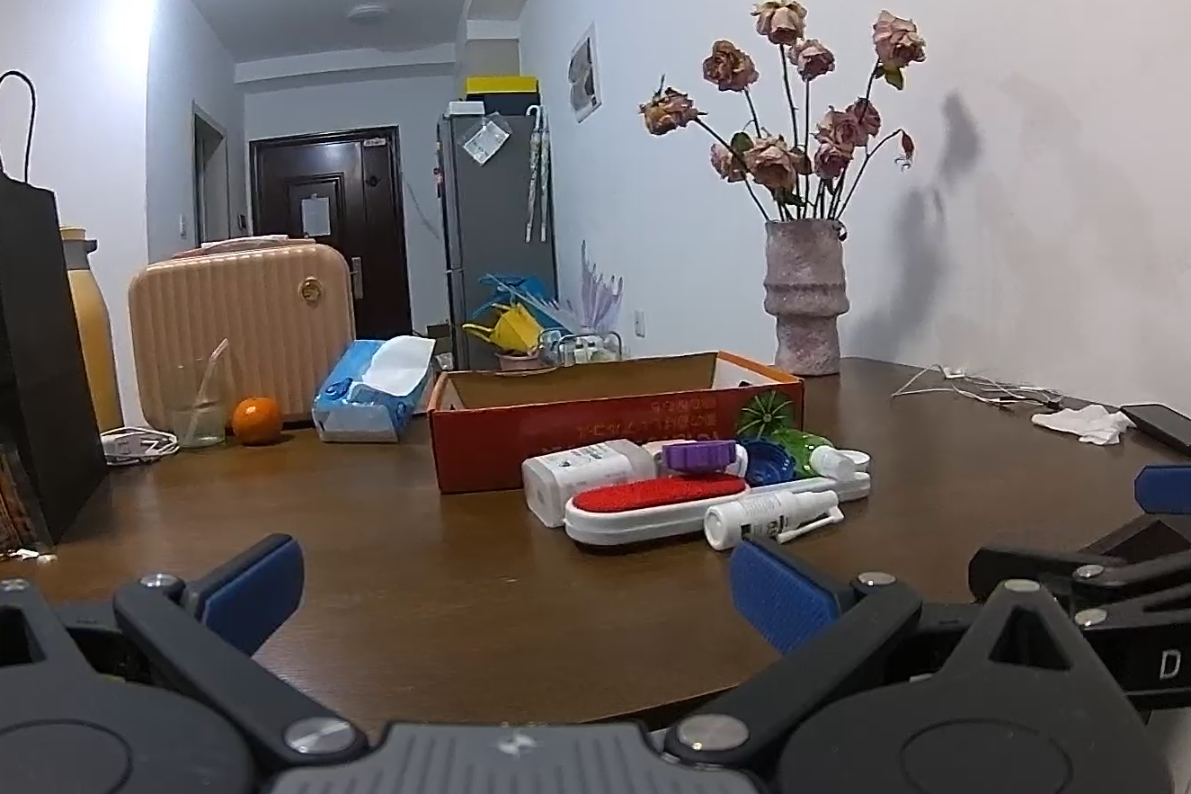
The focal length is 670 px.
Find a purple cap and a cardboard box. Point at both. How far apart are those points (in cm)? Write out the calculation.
Purple cap: at (699, 454), depth ≈ 45.2 cm
Cardboard box: at (489, 421), depth ≈ 54.2 cm
Offset across the image ≈ 15.0 cm
Depth offset = 54.2 − 45.2 = 9.0 cm
Straight-line distance = √(offset across the image² + depth offset²) = √(15.0² + 9.0²) = 17.5 cm
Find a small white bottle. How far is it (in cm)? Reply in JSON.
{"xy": [555, 478], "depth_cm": 45.5}
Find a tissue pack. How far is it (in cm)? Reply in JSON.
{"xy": [375, 388], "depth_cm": 71.8}
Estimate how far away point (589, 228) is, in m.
2.848
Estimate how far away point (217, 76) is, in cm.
390.0
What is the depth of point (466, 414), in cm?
54.0
